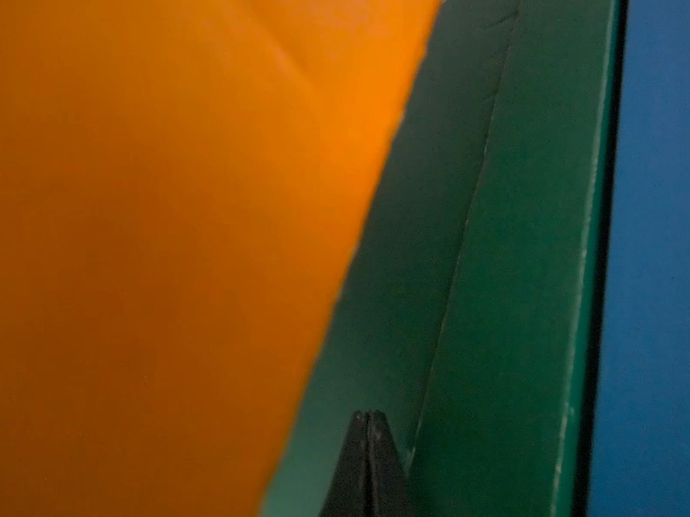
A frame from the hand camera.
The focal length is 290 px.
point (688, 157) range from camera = 83 mm
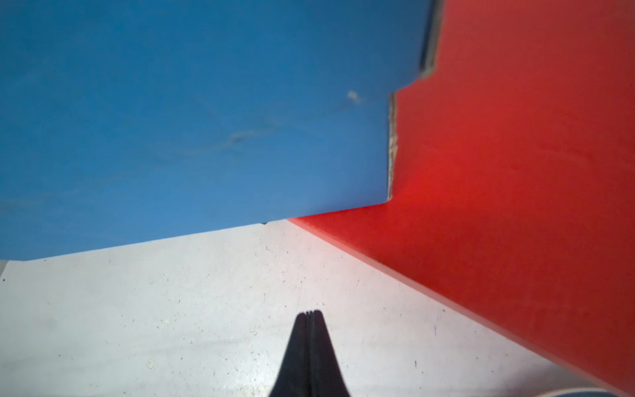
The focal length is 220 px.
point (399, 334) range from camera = 201 mm
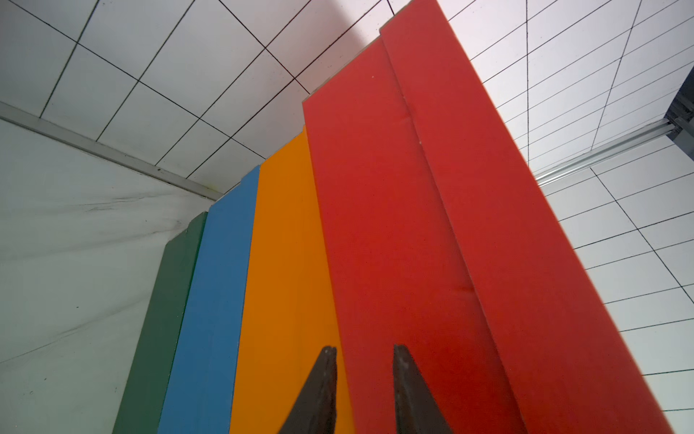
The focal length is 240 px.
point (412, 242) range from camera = 122 mm
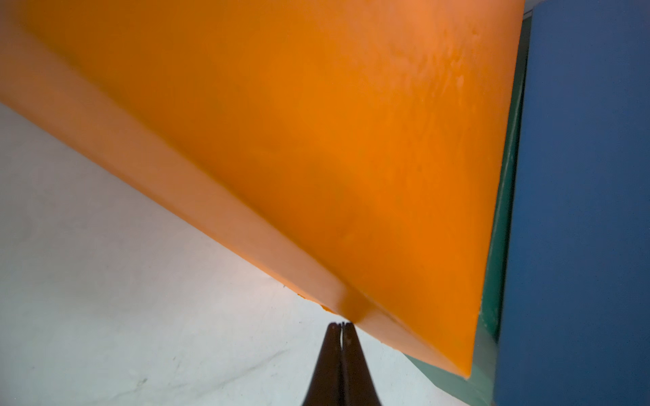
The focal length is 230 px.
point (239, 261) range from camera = 143 mm
